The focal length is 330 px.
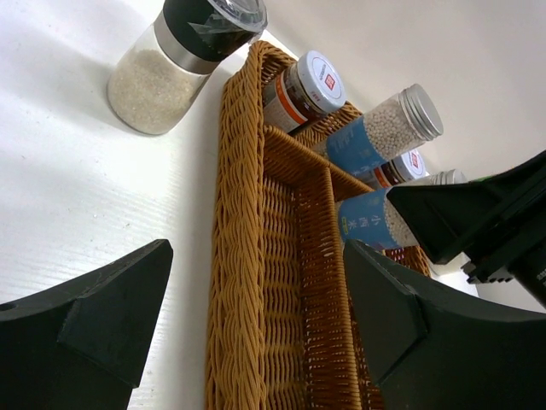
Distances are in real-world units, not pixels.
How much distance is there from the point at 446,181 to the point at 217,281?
0.204 metres

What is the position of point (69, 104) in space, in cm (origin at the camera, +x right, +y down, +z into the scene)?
(-14.6, -7.8, 24.4)

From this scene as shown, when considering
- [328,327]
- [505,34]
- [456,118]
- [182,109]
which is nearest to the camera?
[182,109]

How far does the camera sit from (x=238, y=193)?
0.888 ft

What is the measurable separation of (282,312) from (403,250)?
8.69 inches

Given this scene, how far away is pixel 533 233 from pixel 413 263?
229mm

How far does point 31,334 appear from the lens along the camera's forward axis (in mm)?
64

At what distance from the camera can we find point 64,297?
8.1 cm

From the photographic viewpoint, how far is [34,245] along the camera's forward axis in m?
0.197

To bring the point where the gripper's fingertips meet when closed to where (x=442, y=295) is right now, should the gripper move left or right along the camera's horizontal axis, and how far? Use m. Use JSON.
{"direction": "right", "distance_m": 0.047}

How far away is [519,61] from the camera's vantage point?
55.5cm

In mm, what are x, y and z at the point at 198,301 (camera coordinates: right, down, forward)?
(-53, 71, 257)

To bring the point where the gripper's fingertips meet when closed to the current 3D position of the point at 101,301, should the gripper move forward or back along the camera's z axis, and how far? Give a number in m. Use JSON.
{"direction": "back", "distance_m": 0.059}

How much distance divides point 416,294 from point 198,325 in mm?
200

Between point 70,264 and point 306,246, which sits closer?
point 70,264

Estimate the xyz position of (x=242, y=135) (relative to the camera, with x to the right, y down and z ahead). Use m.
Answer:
(-0.021, -0.065, 0.292)

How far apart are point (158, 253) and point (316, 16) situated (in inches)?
20.15

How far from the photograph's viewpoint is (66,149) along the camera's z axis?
0.230 meters

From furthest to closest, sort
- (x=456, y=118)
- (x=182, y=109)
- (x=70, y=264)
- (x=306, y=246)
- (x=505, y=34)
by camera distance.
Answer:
(x=456, y=118)
(x=505, y=34)
(x=306, y=246)
(x=182, y=109)
(x=70, y=264)

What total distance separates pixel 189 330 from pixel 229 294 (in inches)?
1.59

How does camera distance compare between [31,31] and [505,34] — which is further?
[505,34]

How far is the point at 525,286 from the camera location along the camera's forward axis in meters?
0.223

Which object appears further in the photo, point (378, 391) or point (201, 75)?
point (201, 75)

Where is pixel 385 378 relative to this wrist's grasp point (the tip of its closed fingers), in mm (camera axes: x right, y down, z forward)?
(39, 33, -53)

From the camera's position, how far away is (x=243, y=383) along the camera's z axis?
7.63 inches

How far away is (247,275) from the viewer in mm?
222

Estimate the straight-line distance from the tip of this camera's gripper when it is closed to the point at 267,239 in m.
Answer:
0.174
